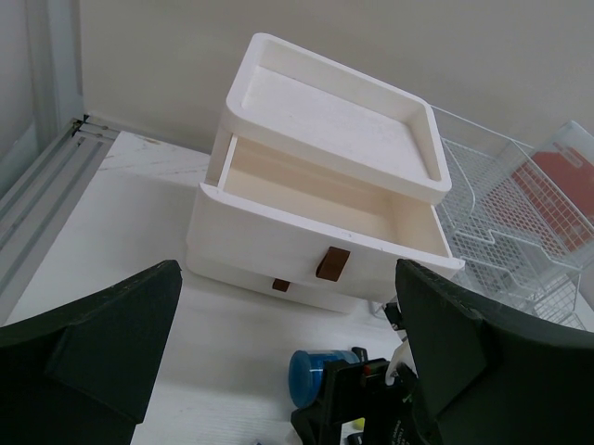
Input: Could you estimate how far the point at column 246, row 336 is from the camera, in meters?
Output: 0.478 meters
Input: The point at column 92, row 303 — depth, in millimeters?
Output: 97 millimeters
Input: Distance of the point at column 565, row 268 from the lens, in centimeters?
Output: 59.5 centimeters
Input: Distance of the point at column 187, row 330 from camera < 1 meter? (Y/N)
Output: Y
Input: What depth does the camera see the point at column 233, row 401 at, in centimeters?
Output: 41.4 centimeters
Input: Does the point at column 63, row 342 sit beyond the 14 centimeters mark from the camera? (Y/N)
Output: N
